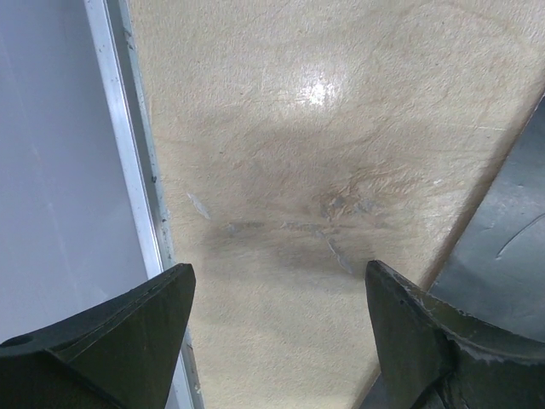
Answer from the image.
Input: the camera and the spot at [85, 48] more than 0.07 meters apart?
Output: yes
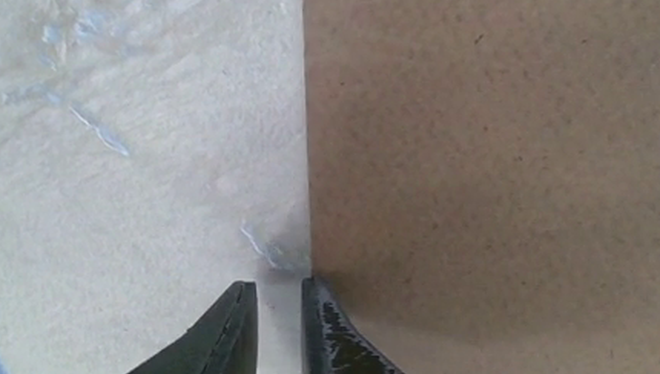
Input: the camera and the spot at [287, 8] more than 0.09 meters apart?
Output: yes
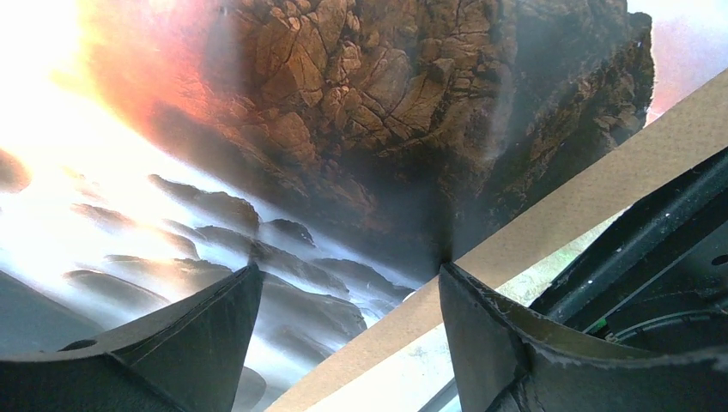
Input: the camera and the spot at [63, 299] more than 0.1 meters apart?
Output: yes
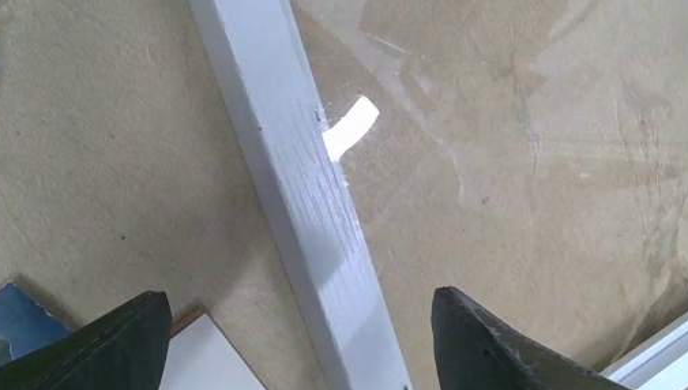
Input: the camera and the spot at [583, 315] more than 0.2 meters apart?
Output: yes
